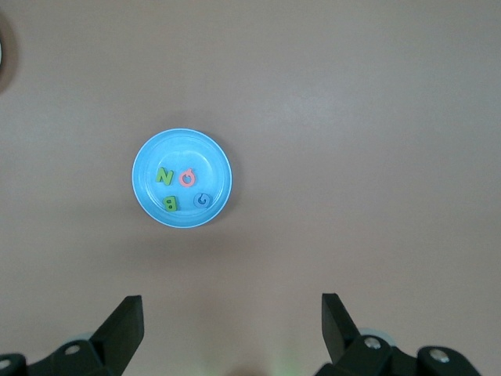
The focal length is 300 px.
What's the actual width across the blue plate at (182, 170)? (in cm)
19.6 cm

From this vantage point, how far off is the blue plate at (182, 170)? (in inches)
24.3 in

